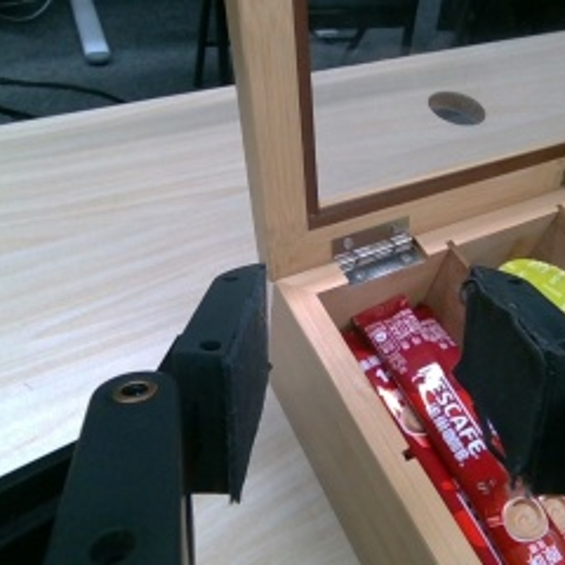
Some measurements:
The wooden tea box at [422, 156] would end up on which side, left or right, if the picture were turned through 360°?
right
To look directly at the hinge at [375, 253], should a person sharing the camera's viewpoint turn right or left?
right
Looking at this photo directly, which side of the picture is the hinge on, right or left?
right
